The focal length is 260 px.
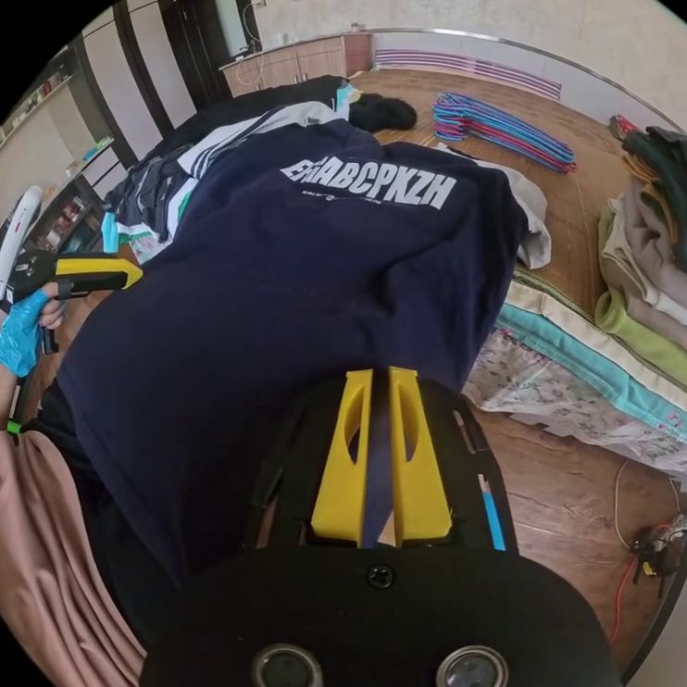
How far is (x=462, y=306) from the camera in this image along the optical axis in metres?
0.30

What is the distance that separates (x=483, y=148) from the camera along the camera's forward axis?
1.729 ft

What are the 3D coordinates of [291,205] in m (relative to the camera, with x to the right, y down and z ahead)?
(-0.098, -0.246, 0.430)

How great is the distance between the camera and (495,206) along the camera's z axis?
31.2cm

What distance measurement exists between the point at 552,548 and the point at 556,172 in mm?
1258

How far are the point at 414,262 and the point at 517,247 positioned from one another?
143mm

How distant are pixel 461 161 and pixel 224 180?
0.46 m

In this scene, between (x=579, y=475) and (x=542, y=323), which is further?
(x=579, y=475)

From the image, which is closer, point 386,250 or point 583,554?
point 386,250

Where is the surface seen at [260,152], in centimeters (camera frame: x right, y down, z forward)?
(-18.5, -40.2, 45.8)

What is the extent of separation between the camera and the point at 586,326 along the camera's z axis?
0.892ft

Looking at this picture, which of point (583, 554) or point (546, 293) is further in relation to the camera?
point (583, 554)

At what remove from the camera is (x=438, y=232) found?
341 millimetres

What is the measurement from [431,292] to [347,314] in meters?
0.11

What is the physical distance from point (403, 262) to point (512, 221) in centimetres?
16.9

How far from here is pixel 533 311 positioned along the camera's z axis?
291 millimetres

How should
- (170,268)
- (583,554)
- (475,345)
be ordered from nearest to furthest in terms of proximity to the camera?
(475,345) → (170,268) → (583,554)

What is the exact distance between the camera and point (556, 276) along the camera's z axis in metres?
0.31

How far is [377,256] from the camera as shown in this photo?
348 mm

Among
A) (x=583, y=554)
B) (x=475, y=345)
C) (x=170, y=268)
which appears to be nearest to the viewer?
(x=475, y=345)

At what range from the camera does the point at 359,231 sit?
37.2 cm

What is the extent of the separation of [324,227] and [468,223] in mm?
215

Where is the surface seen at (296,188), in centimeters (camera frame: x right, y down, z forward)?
(-10.1, -31.2, 47.7)
